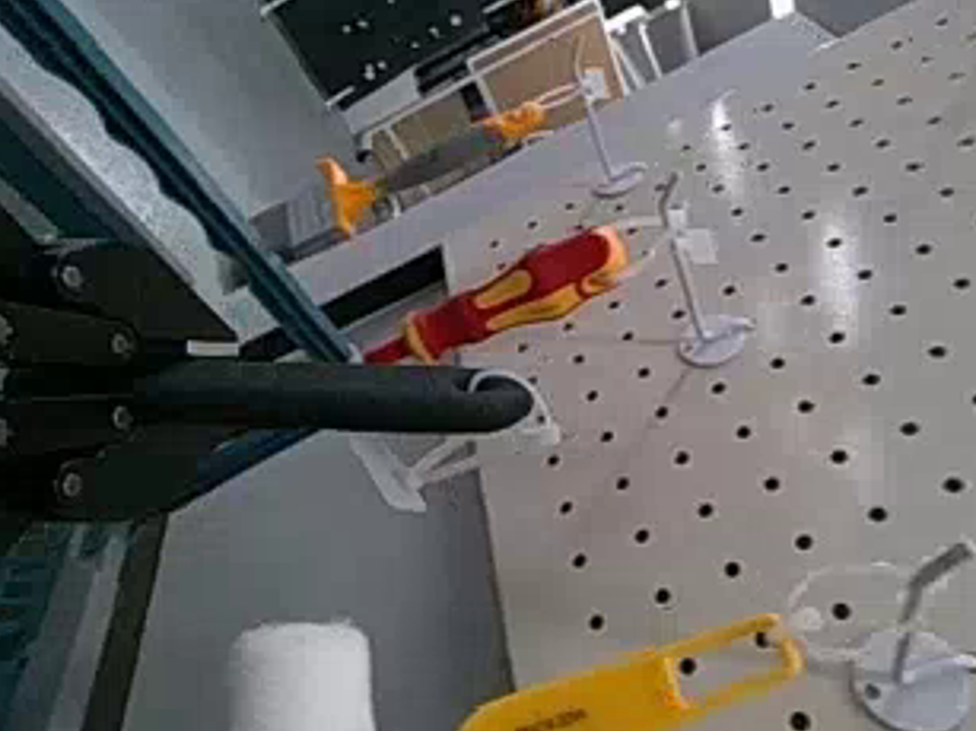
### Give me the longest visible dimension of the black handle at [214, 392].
7.2 cm.

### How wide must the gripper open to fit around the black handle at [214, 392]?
1.2 cm.

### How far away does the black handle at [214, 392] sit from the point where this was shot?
12.6 cm.

